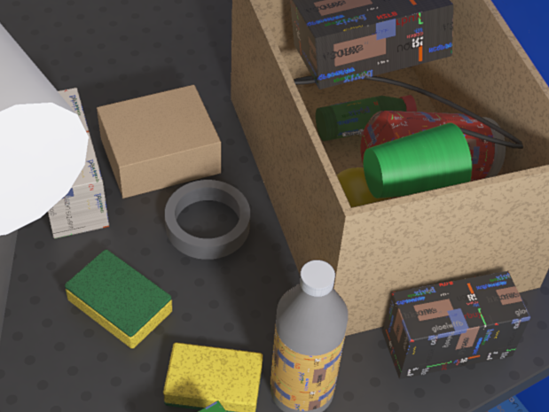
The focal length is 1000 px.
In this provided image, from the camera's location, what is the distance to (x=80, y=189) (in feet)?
3.61

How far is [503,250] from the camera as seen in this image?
1.05 metres

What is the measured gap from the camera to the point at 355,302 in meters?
1.04

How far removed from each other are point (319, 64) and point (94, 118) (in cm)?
33.7

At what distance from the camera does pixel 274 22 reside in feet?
3.99

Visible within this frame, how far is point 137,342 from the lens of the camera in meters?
1.06

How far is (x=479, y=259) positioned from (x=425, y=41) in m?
0.25

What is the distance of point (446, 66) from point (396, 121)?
23.9cm

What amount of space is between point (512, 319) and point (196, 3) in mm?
670

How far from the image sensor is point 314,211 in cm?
101.6

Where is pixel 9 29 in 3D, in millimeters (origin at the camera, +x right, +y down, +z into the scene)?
(-363, -242, 1369)

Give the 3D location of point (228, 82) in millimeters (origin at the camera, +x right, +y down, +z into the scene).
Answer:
(-61, -163, 1324)

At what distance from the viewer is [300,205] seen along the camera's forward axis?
42.03 inches

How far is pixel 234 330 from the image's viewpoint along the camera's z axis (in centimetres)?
108.8
